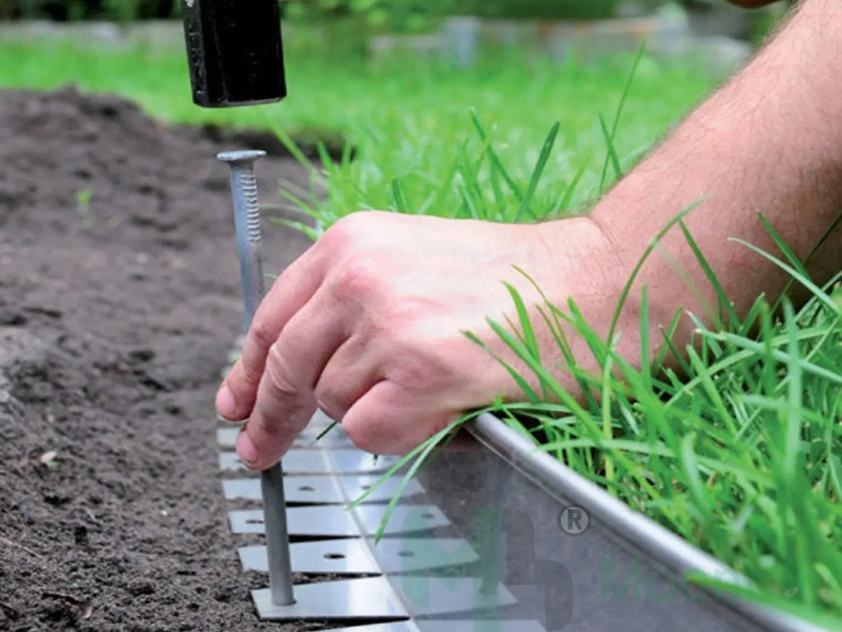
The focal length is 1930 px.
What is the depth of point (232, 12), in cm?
55.4
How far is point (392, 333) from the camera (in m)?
0.51
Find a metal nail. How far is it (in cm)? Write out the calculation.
Location: (249, 305)
Edge pixels: (240, 150), (283, 605)
Size in the image = sqrt((283 - 240)^2 + (605 - 150)^2) = 457 px
Physical size ≈ 13.3 cm
Distance = focal length * physical size / size in the image = 1930 * 13.3 / 457 = 56.2 cm
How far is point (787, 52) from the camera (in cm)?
52.1
